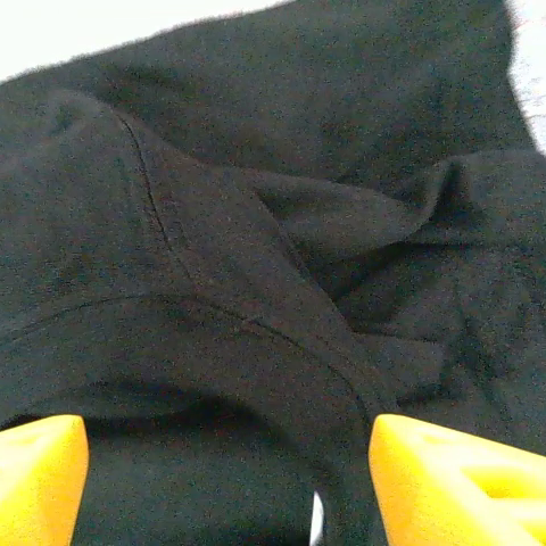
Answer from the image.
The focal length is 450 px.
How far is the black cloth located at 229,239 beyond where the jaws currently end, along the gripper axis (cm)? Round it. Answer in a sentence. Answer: Measured along the approach axis, the fingertips are short of the black cloth located at 229,239 by 5 centimeters.
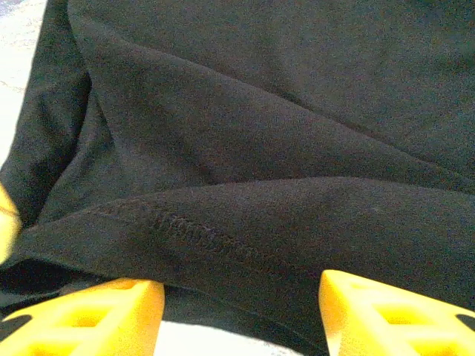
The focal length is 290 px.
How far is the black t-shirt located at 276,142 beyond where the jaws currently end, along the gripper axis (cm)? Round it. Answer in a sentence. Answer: Measured along the approach axis, the fingertips are short of the black t-shirt located at 276,142 by 9 centimeters.
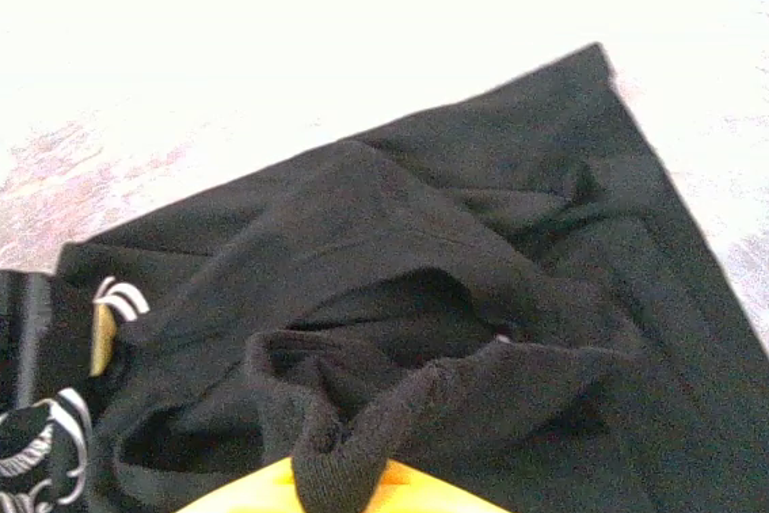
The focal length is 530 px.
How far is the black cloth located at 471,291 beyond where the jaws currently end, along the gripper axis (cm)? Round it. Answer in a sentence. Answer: Measured along the approach axis, the fingertips are short of the black cloth located at 471,291 by 13 centimeters.
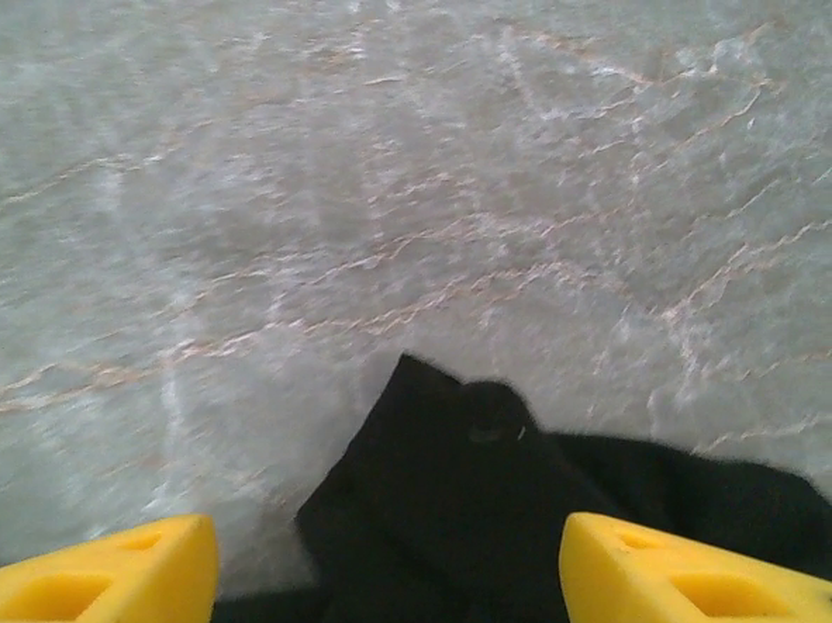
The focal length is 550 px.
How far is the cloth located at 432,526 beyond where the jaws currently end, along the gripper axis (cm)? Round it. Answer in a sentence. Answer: Measured along the approach axis, the fingertips are short of the cloth located at 432,526 by 1 centimeter.
